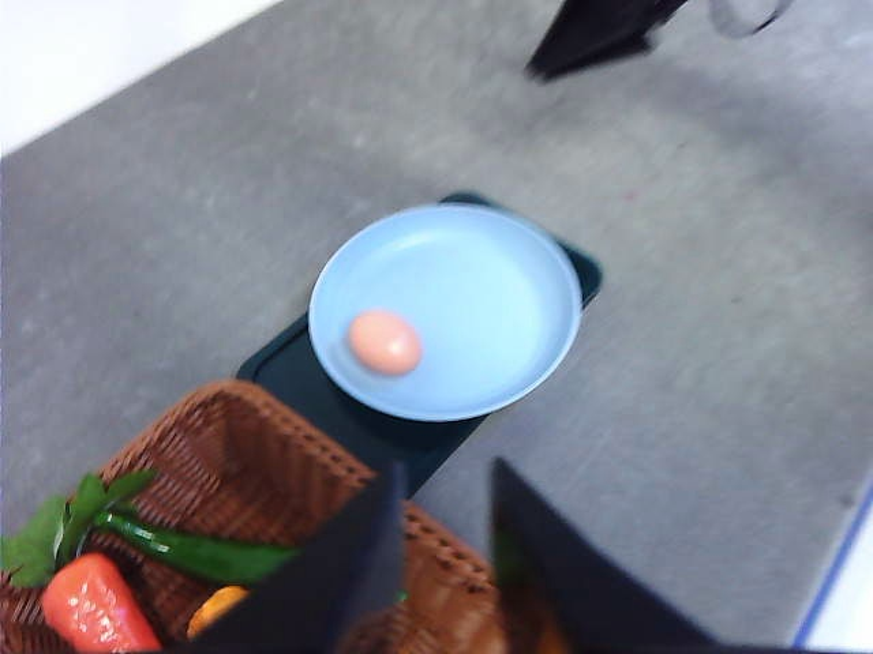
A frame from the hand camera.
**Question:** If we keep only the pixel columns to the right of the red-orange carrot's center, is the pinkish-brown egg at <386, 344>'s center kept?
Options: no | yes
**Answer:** yes

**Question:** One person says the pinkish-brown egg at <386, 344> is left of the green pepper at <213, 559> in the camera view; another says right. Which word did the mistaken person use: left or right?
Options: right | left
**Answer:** left

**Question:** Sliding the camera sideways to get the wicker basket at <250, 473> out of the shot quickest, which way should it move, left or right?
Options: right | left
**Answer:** right

